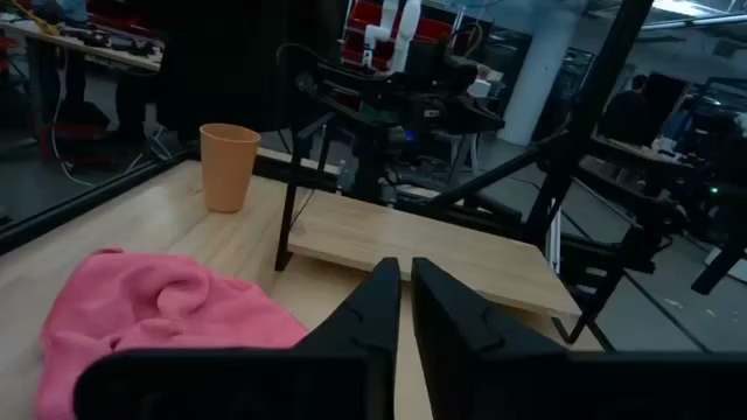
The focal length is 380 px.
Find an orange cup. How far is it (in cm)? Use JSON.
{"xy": [229, 141], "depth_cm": 53.5}
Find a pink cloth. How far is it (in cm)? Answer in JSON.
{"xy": [138, 299], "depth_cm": 35.7}
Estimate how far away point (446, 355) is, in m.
0.079
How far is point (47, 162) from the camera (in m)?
2.191
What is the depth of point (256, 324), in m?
0.382
